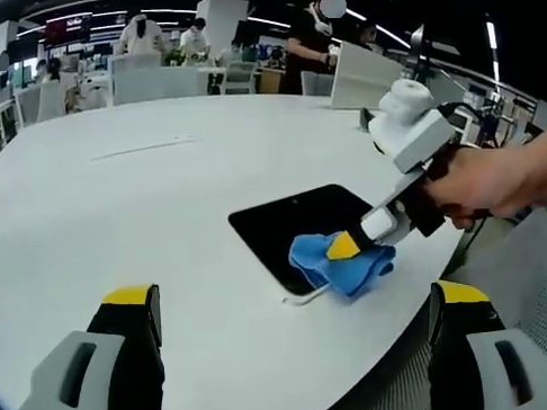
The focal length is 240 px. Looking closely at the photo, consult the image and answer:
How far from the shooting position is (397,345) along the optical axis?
0.645 feet

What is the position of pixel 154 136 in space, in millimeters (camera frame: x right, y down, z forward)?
(-353, -194, 621)

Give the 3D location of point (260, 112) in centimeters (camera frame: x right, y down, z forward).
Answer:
(-5.8, -38.5, 94.2)

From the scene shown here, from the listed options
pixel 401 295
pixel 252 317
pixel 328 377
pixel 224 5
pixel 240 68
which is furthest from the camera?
pixel 224 5

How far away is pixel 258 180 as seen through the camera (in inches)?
17.85

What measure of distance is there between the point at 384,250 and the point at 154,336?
0.221 meters

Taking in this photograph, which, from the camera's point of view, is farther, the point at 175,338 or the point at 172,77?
the point at 172,77

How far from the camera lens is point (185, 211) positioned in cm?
35.6

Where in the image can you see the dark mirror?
(293, 221)

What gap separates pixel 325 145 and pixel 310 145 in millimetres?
55

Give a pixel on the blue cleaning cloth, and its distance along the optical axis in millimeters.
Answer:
(341, 264), 246 millimeters

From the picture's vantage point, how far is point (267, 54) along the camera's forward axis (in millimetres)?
4109

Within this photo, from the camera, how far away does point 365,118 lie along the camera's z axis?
33.58 inches

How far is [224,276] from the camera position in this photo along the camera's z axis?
0.265 metres

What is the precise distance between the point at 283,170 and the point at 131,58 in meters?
1.893

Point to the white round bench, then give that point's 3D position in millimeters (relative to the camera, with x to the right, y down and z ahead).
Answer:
[91, 214], at (-308, 21, 317)

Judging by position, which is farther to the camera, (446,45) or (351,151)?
(446,45)

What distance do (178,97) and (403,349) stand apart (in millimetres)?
1303

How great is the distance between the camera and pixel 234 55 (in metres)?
3.322

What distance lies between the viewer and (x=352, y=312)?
0.769 ft
